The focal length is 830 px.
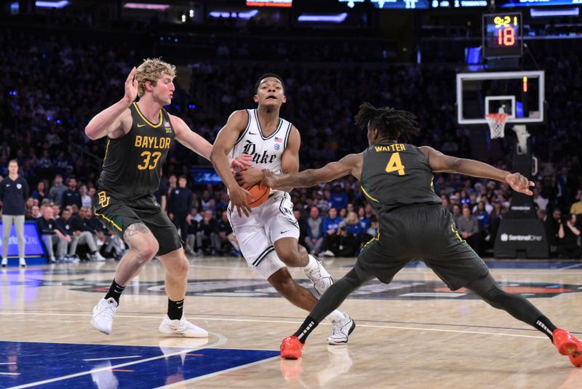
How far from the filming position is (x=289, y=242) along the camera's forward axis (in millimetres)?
6344

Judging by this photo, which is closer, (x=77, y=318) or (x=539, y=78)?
(x=77, y=318)

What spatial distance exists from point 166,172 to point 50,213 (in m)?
7.43

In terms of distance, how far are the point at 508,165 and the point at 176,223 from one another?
471 inches

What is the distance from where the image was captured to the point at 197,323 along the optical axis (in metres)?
7.43

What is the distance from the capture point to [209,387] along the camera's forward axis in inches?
179

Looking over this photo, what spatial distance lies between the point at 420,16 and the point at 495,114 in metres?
19.6

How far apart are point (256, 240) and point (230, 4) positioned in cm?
3019

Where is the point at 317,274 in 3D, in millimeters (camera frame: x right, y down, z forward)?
(205, 618, 6418)

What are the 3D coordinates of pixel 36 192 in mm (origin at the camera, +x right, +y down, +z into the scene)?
(-5990, -51, 19578)

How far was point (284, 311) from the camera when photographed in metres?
8.27

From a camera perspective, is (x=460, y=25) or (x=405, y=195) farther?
(x=460, y=25)

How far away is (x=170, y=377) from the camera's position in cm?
483

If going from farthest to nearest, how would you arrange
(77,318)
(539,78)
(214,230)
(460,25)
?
(460,25) > (214,230) > (539,78) > (77,318)

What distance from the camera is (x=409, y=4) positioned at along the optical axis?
2827cm

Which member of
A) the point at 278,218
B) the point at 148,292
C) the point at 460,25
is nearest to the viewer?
the point at 278,218

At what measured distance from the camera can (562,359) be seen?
17.5 feet

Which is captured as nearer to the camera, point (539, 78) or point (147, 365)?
point (147, 365)

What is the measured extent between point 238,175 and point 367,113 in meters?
1.08

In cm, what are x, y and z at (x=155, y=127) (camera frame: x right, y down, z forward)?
(-108, -53, 662)

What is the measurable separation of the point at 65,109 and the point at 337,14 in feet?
49.9

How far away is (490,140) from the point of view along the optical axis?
30031 mm

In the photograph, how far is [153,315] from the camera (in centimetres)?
805
